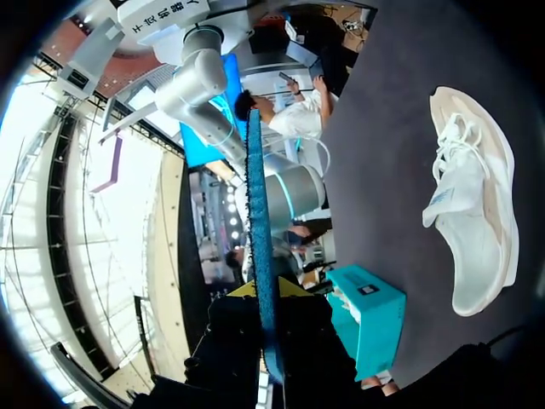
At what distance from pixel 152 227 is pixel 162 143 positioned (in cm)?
271.4

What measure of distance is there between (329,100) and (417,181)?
929mm

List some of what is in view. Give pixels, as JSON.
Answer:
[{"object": "shoe", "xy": [472, 222]}]

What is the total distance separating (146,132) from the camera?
400.3cm

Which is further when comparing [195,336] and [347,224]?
[195,336]

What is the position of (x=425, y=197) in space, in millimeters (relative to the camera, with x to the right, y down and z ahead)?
(306, -23, 258)

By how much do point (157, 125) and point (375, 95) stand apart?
4.036 m

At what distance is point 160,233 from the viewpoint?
505.6cm

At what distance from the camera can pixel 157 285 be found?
185.58 inches

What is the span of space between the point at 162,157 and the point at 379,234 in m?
6.406

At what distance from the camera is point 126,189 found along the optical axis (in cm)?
391.7

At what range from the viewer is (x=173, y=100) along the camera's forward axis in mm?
332

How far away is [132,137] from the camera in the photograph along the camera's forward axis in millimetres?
3596

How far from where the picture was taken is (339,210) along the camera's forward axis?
2.714 ft

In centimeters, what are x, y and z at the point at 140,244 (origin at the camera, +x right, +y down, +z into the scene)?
(-415.1, 112.6, 457.6)

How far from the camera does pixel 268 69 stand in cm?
138.2

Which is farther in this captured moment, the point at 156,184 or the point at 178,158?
the point at 178,158
